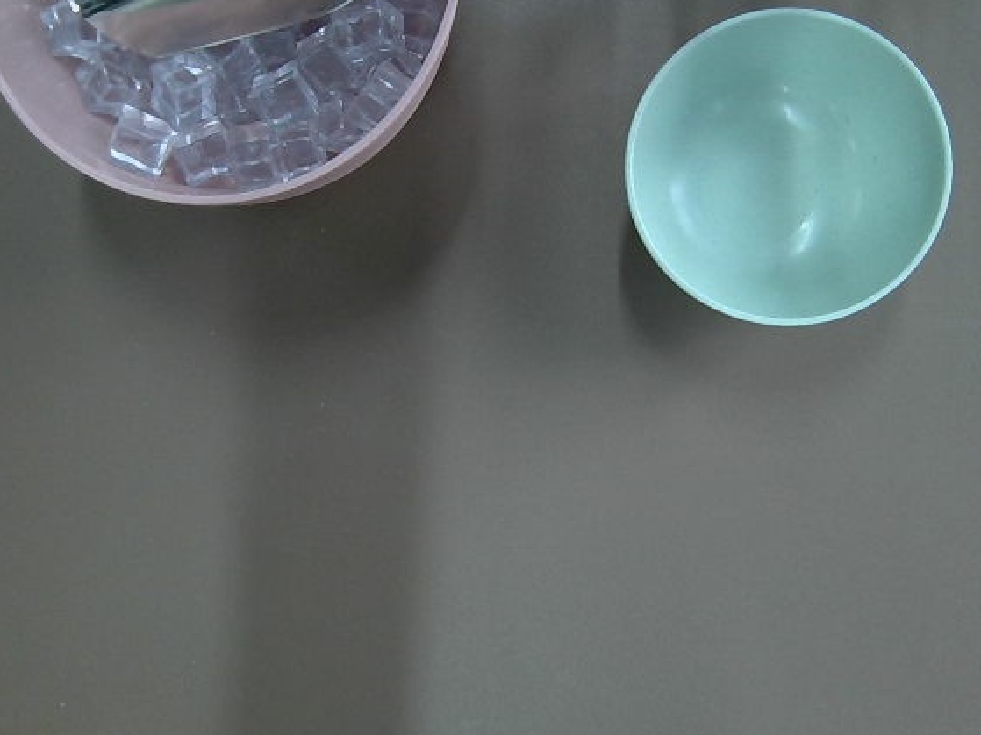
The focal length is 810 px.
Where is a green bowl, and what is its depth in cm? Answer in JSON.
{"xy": [792, 164], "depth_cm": 39.2}
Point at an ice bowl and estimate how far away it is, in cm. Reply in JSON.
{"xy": [35, 83], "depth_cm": 34.5}
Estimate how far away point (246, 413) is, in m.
0.411
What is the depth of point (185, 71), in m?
0.354
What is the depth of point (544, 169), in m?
0.408
